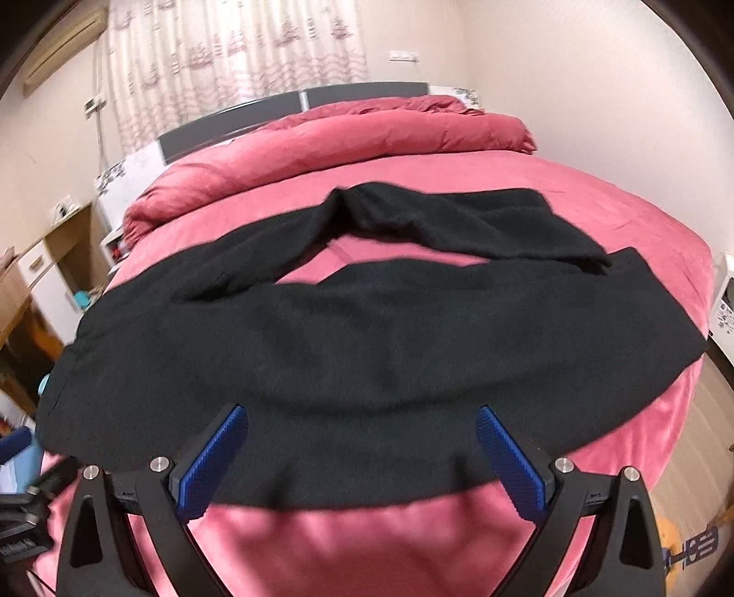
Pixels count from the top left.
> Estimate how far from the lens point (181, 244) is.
Close to 20.5 inches.
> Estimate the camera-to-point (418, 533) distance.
5.2 inches.
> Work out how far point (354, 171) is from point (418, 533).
I get 32.3 inches.
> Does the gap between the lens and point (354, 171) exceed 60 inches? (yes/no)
no
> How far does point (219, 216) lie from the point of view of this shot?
Somewhere near 24.2 inches.
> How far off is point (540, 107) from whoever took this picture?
It's roughly 50.3 inches from the lens.
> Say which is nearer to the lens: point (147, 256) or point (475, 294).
That would be point (475, 294).
